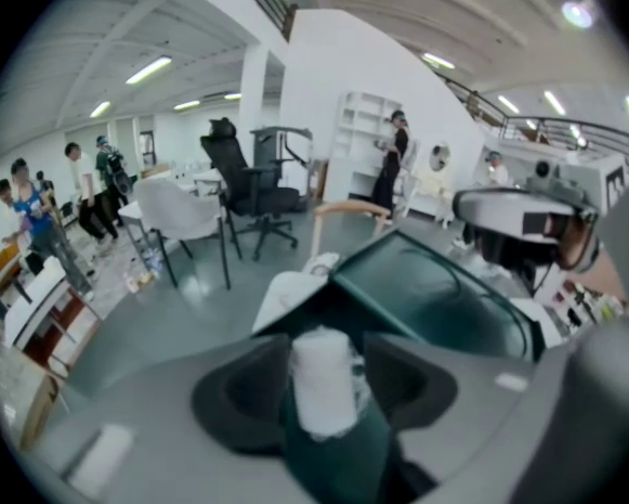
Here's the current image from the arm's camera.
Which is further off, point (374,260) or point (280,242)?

Point (280,242).

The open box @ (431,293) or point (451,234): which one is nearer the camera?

The open box @ (431,293).

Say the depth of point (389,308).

0.11 meters.

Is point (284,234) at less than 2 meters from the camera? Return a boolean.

True

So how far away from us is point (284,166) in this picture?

1.82 meters.

